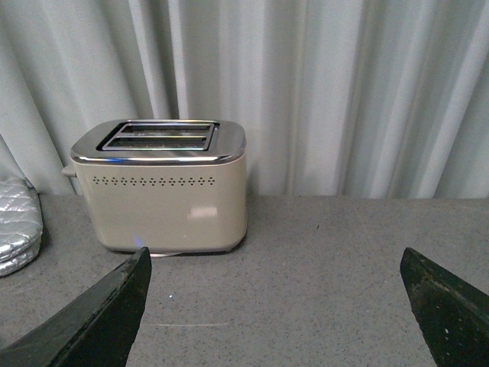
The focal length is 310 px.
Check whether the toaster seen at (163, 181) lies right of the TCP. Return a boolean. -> false
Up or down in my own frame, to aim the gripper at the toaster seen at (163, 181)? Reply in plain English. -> Go down.
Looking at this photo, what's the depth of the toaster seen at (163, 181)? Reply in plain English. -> Roughly 41.5 cm.
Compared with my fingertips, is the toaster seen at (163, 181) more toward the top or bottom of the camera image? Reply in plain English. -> The toaster seen at (163, 181) is closer to the top edge than the fingertips.
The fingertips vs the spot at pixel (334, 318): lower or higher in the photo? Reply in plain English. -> In the photo, the fingertips appear higher than the spot at pixel (334, 318).
